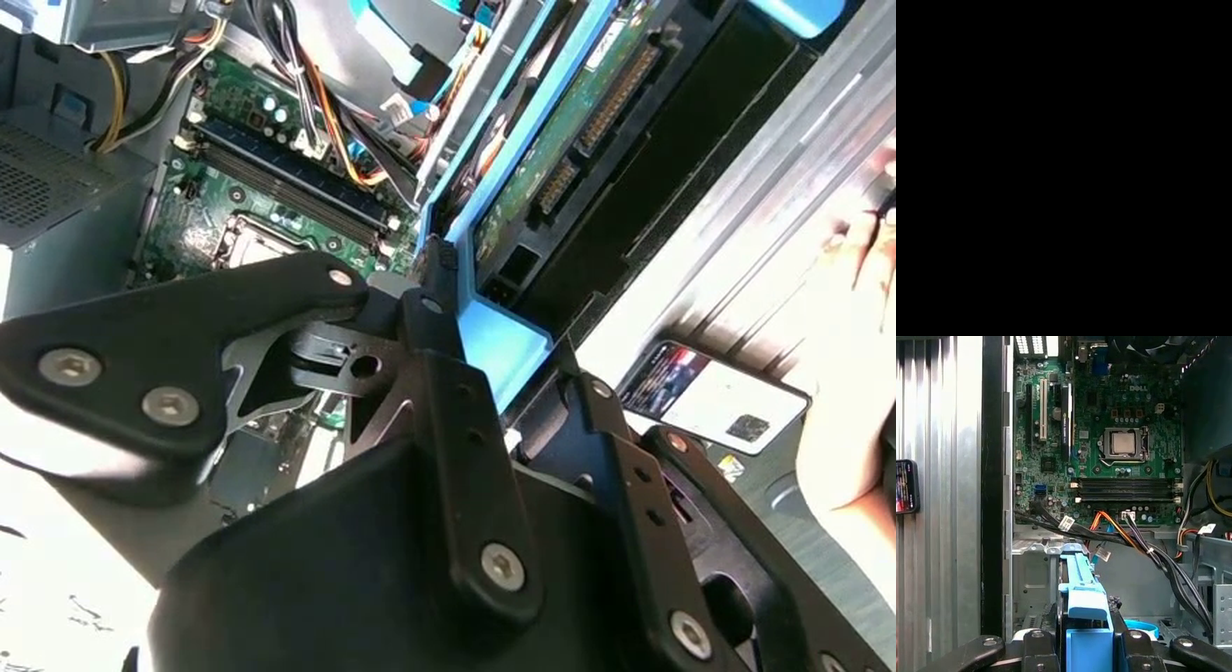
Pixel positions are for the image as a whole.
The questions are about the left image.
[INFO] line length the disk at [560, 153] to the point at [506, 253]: 0.025 m
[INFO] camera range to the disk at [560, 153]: 0.118 m
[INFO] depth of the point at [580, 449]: 0.105 m
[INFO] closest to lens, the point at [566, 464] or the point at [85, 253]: The point at [566, 464]
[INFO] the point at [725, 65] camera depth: 0.101 m
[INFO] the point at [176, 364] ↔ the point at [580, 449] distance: 0.072 m
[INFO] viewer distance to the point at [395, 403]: 0.097 m
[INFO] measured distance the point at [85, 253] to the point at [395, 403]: 0.336 m
